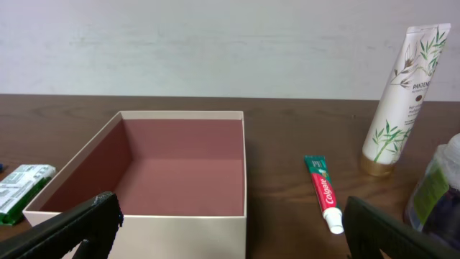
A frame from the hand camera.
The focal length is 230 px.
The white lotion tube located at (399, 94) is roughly 0.051 m across.
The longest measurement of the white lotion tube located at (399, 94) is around 0.210 m.
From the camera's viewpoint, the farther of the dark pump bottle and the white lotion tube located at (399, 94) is the white lotion tube.
